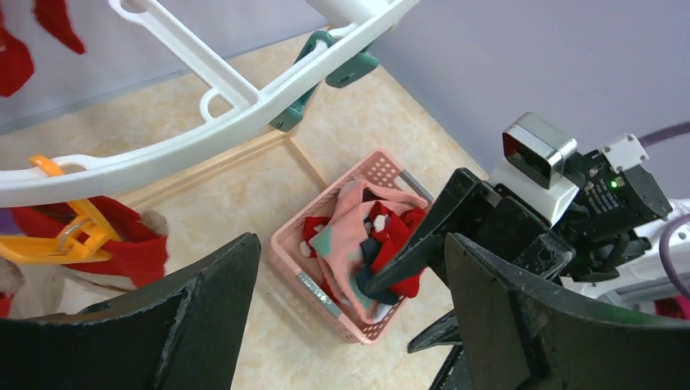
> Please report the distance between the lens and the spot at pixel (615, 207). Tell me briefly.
Close to 10.3 inches.
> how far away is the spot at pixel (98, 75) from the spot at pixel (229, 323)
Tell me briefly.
I get 23.9 inches.
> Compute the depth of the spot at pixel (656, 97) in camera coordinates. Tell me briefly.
It's 26.0 inches away.
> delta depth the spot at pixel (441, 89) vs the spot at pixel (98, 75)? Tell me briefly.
It's 15.5 inches deeper.
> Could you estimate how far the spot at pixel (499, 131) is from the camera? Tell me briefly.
35.2 inches, roughly.
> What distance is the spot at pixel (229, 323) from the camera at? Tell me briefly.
That's 4.4 inches.
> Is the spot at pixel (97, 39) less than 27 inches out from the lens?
yes
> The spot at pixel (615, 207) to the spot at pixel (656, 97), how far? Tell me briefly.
I get 23.0 inches.
